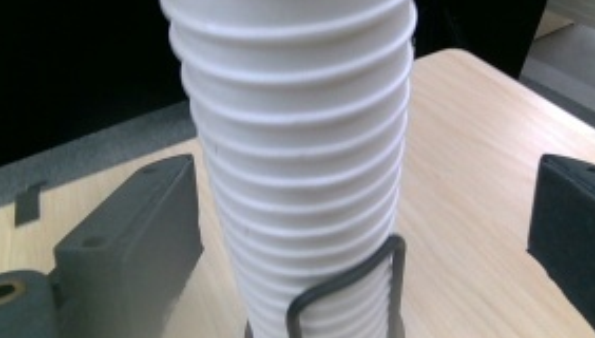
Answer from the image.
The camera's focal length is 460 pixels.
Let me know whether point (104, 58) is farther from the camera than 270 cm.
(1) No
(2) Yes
1
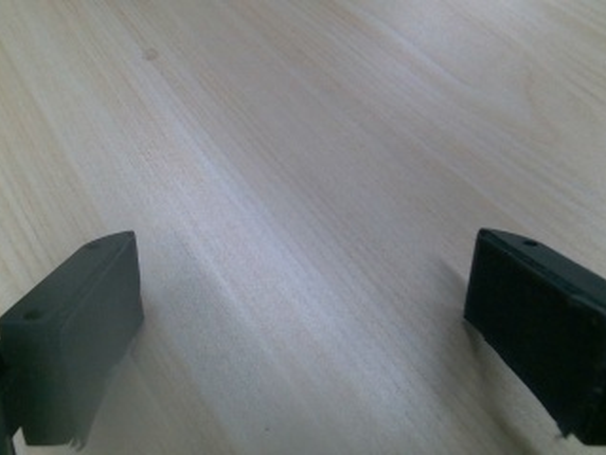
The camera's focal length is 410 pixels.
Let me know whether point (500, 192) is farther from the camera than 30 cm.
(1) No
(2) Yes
1
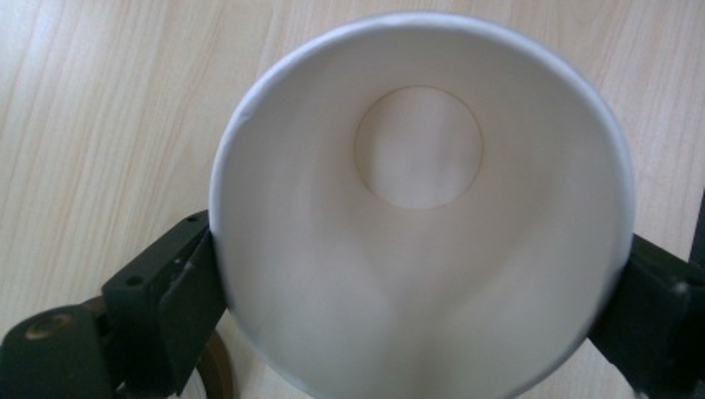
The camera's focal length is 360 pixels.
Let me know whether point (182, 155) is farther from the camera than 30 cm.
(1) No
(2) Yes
1
